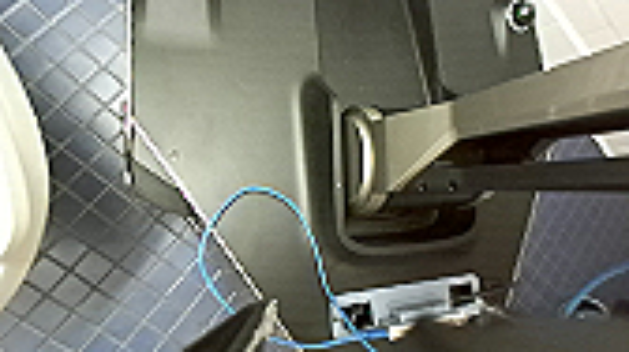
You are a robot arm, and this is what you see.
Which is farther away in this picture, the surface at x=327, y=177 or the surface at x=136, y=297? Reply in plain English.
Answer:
Looks like the surface at x=136, y=297.
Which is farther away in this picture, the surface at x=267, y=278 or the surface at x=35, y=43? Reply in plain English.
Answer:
Looks like the surface at x=35, y=43.
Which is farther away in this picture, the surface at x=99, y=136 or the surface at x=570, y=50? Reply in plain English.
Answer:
Looks like the surface at x=570, y=50.
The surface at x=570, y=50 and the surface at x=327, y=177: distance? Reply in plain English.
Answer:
approx 91.4 centimetres
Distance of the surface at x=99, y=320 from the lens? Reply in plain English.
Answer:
The surface at x=99, y=320 sits about 59.7 centimetres away.
